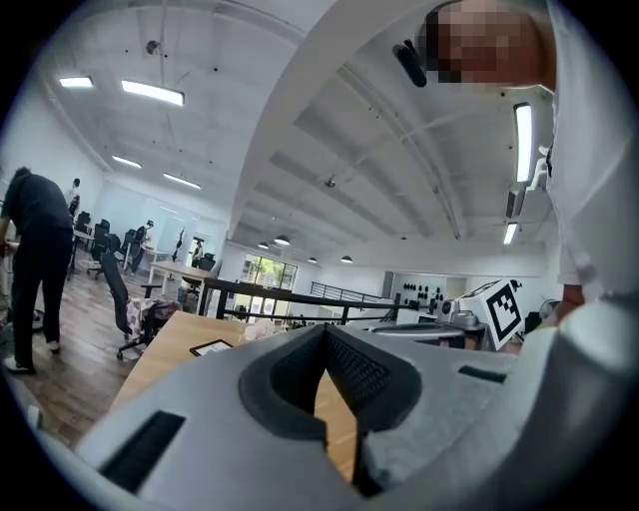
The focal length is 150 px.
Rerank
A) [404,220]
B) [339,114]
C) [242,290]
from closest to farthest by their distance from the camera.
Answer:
[242,290]
[339,114]
[404,220]

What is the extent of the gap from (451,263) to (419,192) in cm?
316.5

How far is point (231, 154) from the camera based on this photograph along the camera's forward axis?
3.059 meters

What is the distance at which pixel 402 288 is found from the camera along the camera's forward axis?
6.138m

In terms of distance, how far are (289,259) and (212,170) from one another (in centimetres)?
429.5

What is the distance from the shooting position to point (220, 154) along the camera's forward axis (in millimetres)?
3053

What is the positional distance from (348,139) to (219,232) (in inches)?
198.25

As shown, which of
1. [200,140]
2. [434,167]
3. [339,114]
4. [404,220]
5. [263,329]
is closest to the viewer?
[263,329]

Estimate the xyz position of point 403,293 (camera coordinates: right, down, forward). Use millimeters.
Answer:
(3643, 1792, 6053)

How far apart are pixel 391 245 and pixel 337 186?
3.577 metres

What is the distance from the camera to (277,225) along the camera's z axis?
611.6cm

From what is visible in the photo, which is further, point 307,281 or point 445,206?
point 307,281

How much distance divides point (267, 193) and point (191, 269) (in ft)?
10.349

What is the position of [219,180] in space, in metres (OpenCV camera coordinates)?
(-3.470, -2.500, 4.262)

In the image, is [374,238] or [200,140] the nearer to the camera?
[200,140]

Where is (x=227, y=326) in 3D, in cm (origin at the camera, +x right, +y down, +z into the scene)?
(-61.9, 48.5, 84.2)

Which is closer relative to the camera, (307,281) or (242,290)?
(242,290)

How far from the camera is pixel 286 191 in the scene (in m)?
4.401

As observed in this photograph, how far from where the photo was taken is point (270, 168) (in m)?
3.434

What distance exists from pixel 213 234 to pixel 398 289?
7.829 metres

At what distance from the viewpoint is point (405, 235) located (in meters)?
5.652

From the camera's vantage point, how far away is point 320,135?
2.185m

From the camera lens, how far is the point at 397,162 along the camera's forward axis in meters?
2.444
